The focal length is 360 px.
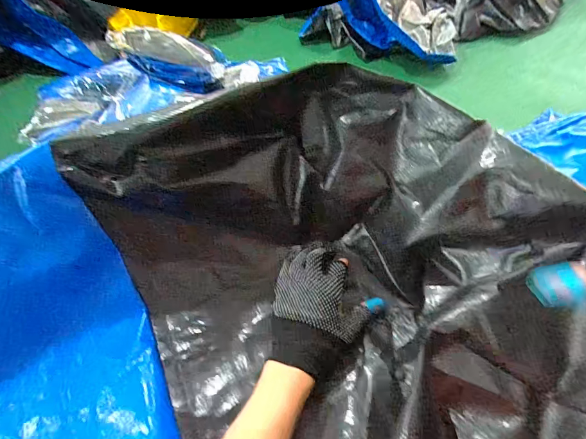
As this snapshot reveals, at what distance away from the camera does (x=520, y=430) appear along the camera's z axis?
0.253 meters

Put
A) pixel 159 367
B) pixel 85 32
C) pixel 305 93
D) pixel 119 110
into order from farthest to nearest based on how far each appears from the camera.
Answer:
1. pixel 85 32
2. pixel 119 110
3. pixel 305 93
4. pixel 159 367

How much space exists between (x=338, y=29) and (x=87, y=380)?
1787mm

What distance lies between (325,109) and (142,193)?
0.243 m

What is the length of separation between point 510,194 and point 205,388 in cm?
35.7

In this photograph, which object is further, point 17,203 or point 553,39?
point 553,39

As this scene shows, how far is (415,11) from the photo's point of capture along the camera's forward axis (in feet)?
5.221

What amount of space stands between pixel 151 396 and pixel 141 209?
0.685 feet

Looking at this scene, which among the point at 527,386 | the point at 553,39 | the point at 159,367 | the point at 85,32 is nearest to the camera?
the point at 527,386

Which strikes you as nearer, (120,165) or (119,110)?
(120,165)

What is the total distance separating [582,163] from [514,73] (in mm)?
842

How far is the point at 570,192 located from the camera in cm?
28.3

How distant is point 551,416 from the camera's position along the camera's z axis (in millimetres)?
253

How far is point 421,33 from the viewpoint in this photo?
1489 mm

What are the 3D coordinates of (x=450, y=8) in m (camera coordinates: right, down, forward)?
(0.770, -1.035, 1.769)

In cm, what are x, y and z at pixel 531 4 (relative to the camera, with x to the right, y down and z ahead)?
(113.2, -102.0, 171.0)

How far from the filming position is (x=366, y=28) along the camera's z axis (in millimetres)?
1663

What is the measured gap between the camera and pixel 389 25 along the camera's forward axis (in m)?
1.526

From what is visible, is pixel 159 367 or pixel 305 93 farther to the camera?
pixel 305 93

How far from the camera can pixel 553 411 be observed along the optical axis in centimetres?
25.4

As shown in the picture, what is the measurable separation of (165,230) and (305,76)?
258 millimetres

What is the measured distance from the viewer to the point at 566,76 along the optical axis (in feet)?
4.712

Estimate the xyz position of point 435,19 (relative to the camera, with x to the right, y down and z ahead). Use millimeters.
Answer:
(617, -869, 1566)
